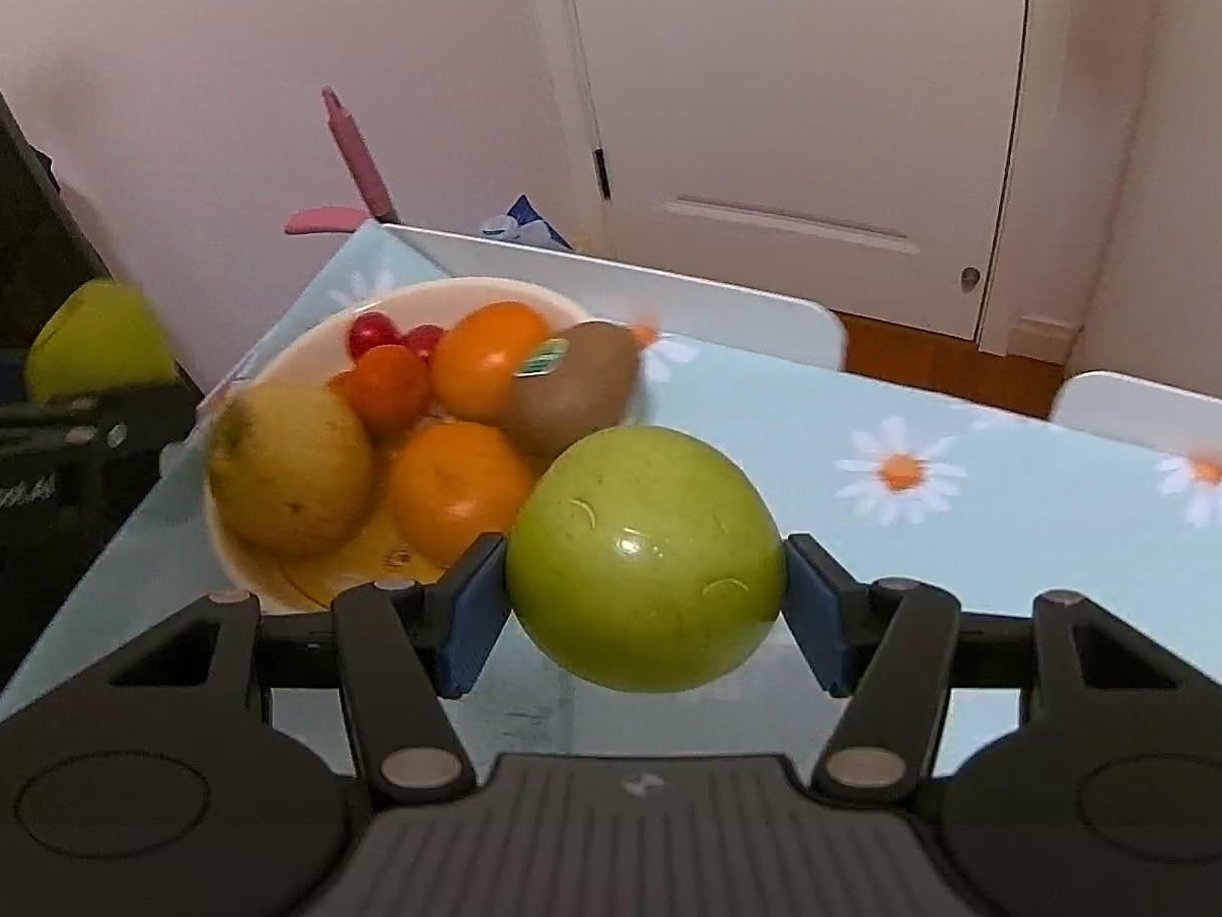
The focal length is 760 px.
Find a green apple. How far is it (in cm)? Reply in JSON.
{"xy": [643, 553], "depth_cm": 11.6}
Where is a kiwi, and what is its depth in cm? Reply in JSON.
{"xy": [576, 383], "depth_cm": 28.0}
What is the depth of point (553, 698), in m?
0.260
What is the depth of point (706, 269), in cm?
155.6
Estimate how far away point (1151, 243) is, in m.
0.789
